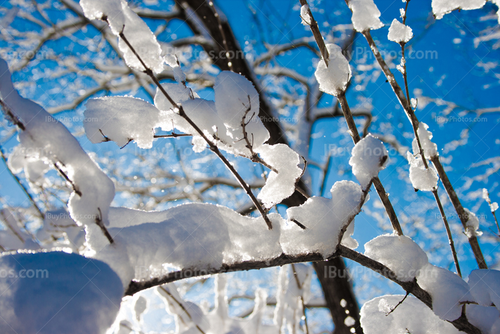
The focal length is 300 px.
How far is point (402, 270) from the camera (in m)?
0.426
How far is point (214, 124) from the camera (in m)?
0.429
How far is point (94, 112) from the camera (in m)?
0.406
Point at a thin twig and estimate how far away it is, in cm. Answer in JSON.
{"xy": [202, 134], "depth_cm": 36.5}
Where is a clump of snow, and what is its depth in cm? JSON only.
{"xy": [184, 239], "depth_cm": 39.3}
